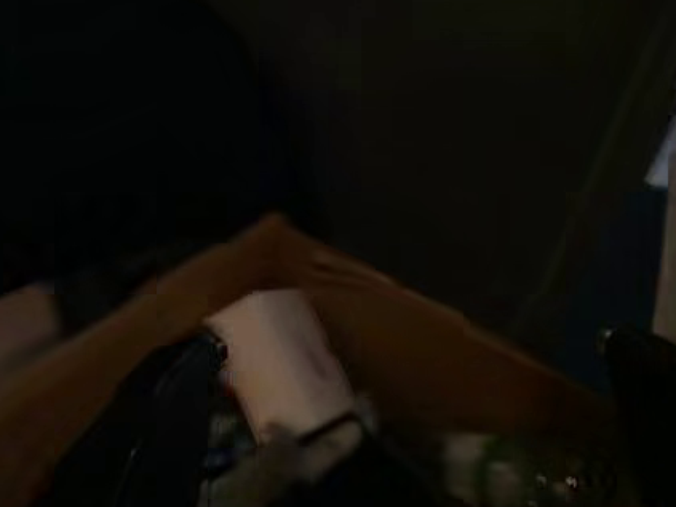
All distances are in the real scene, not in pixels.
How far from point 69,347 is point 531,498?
0.281m

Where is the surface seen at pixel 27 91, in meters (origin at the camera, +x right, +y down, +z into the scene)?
(-0.184, -0.096, 0.396)

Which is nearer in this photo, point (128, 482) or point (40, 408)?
point (128, 482)

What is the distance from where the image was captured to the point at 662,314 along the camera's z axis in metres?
0.260

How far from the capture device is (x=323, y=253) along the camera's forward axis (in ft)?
1.431

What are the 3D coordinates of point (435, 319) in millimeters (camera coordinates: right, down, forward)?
(63, 42, 417)

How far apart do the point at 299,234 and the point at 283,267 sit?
0.097 ft

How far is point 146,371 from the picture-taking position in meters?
0.092

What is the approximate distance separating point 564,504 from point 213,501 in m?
0.204

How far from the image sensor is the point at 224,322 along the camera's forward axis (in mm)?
445

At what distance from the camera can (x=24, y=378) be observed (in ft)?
1.170

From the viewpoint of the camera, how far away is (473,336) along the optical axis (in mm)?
408

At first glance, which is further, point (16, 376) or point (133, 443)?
point (16, 376)

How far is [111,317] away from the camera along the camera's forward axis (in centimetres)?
39.2

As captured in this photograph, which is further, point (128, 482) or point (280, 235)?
point (280, 235)

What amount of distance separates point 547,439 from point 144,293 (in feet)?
0.877

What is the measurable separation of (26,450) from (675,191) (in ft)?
1.167

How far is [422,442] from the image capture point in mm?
434

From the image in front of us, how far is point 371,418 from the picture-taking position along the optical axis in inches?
17.82

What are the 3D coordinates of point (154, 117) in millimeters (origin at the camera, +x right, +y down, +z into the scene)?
(-125, -93, 453)

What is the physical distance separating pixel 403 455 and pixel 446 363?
6.6 centimetres
